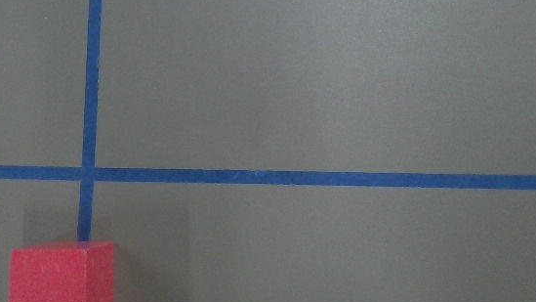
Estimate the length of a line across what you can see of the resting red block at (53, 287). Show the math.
Physical size: about 6.5 cm
Endpoints: (10, 287), (112, 287)
Size in the image = 112 - 10 = 102 px
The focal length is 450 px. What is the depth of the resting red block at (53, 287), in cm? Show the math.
Distance = focal length * physical size / size in the image = 450 * 6.5 / 102 = 28.7 cm
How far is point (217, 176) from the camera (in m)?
0.328
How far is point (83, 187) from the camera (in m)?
0.334
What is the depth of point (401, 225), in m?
0.315
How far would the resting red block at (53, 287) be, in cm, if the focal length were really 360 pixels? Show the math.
Distance = focal length * physical size / size in the image = 360 * 6.5 / 102 = 22.9 cm
